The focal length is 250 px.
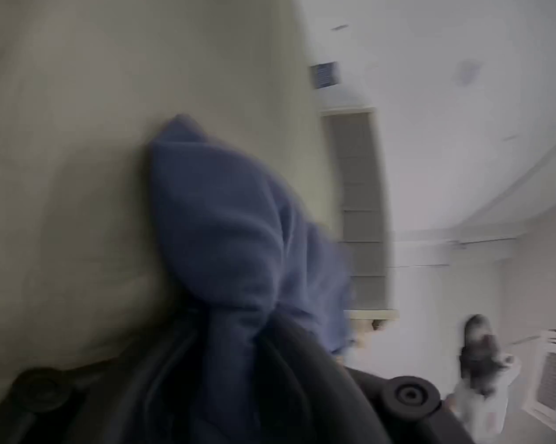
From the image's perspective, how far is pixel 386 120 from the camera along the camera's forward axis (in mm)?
1538

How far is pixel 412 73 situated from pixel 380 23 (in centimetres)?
39.7

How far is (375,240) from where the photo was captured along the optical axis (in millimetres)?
1209

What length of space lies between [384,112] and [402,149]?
18.23 inches

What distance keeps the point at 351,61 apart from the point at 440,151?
1216mm

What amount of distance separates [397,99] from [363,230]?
2.780ft

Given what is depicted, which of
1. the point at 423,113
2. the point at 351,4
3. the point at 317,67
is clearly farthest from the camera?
the point at 423,113

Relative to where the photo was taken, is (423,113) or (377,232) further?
(423,113)

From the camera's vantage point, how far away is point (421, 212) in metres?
1.93

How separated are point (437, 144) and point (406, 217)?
2.111 ft

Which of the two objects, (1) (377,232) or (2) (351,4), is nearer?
(2) (351,4)

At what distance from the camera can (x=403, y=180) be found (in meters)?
1.77

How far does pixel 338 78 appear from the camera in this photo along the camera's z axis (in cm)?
120.8

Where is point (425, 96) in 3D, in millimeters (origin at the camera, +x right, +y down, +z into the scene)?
(960, -730, 1272)

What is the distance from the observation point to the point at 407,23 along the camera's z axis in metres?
0.82

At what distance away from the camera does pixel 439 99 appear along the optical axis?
127.9cm

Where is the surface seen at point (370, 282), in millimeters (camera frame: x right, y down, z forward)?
(459, 300, 1178)

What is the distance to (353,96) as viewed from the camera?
134.4 centimetres

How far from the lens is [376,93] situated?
1.31 m

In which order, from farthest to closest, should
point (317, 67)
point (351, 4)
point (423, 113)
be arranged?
point (423, 113) > point (317, 67) > point (351, 4)

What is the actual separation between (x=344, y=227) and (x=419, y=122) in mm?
1023

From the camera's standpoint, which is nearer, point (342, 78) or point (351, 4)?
point (351, 4)

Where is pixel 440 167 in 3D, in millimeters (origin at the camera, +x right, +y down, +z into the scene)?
(1323, -379, 1733)
